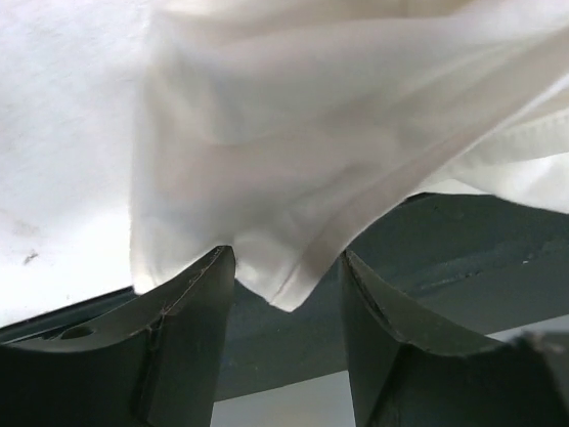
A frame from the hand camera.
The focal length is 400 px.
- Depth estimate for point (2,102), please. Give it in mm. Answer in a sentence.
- I'd say 130 mm.
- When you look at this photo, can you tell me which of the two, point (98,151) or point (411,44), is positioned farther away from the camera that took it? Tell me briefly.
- Point (98,151).
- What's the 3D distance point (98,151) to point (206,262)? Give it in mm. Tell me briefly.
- Best guess: 59 mm.
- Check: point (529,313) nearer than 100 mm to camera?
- no
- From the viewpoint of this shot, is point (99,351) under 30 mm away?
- no
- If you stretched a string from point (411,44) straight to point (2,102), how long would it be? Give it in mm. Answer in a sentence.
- I get 129 mm.
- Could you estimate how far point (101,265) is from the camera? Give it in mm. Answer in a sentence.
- I'd say 185 mm.
